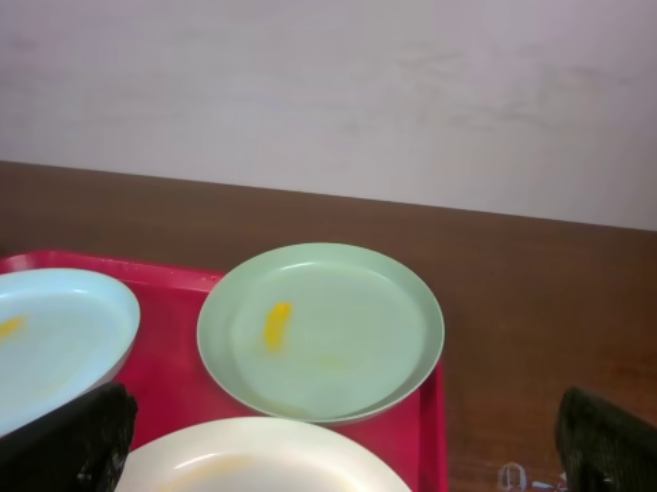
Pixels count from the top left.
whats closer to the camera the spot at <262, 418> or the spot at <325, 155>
the spot at <262, 418>
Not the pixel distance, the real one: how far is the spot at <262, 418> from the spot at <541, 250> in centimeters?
about 39.2 centimetres
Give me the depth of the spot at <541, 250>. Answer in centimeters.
about 50.9 centimetres
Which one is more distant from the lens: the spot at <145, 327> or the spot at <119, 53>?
the spot at <119, 53>
